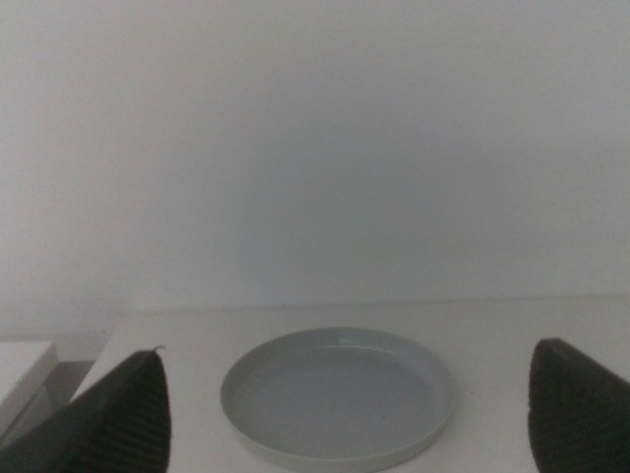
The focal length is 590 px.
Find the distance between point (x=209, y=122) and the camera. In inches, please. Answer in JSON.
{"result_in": 23.2}
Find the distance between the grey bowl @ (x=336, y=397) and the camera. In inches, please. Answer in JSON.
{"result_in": 18.9}
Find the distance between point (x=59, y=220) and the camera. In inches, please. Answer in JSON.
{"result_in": 24.5}
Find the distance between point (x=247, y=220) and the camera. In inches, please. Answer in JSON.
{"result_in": 24.5}
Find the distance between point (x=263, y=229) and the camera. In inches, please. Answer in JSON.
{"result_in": 24.7}
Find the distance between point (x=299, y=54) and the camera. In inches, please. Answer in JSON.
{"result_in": 22.4}
